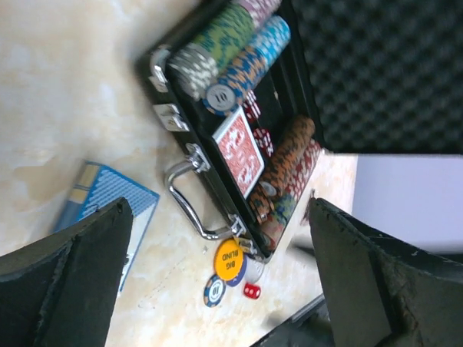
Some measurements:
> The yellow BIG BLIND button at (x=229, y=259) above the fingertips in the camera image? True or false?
false
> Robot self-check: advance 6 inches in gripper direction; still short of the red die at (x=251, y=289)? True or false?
false
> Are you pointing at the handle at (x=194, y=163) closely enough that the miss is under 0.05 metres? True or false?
false
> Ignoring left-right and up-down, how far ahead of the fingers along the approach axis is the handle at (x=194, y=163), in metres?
0.112 metres
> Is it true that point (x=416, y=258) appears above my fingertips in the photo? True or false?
false
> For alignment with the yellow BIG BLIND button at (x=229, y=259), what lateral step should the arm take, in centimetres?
right: 1.2 centimetres
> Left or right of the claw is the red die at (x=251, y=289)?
right
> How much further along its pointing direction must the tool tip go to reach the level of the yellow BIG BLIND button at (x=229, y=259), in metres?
0.090 metres
